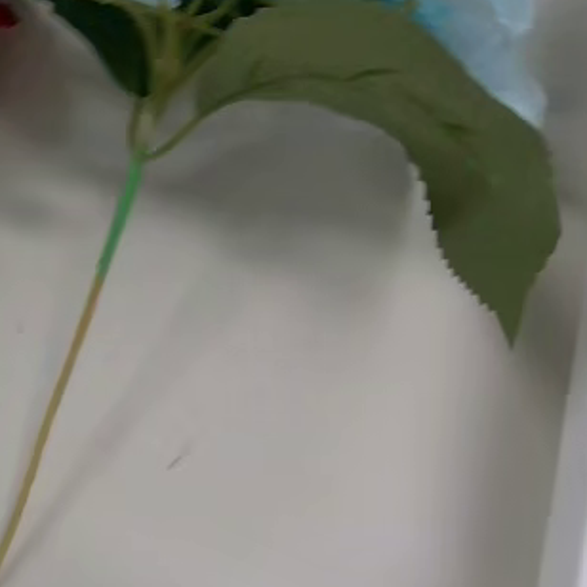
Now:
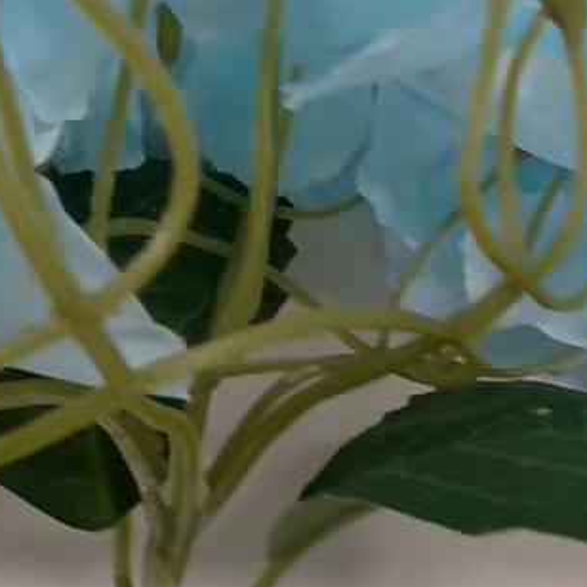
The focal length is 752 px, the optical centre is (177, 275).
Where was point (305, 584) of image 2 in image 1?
[239, 211]
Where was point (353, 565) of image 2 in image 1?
[266, 206]
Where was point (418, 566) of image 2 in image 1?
[297, 212]
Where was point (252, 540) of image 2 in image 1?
[220, 185]
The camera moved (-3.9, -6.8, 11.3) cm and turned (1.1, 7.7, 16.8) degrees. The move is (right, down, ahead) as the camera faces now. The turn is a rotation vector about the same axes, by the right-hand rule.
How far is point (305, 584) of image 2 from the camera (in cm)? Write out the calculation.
In image 1: (239, 211)
Lens distortion: small
Corrected for the turn = (239, 211) rotated by (-1.1, -7.7, -16.8) degrees = (120, 225)
Disparity in y = 225 - 584 = -359 px
Pixels from centre = 225 - 275 = -50 px
Depth = (focal length * move down - pixels from centre * move ahead) / disparity = (752 * (-6.8) - (-50) * 11.3) / (-359) = (-5113.6 - (-565)) / (-359) = -4548.6 / (-359) = 12.7 cm
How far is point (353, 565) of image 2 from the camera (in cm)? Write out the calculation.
In image 1: (266, 206)
Lens distortion: small
Corrected for the turn = (266, 206) rotated by (-1.1, -7.7, -16.8) degrees = (144, 213)
Disparity in y = 213 - 565 = -352 px
Pixels from centre = 213 - 275 = -62 px
Depth = (focal length * move down - pixels from centre * move ahead) / disparity = (752 * (-6.8) - (-62) * 11.3) / (-352) = (-5113.6 - (-700.6)) / (-352) = -4413 / (-352) = 12.5 cm
